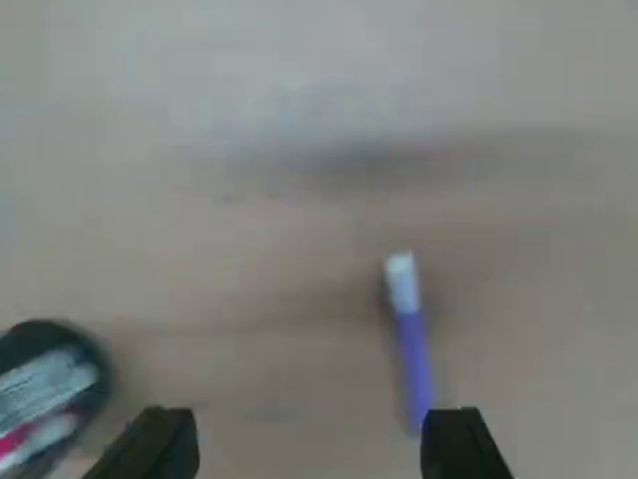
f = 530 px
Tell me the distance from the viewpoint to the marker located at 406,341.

0.338 m.

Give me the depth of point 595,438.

0.349 m.

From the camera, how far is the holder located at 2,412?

0.295 m.

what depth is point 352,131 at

0.309 m.

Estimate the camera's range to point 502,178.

0.310 m.

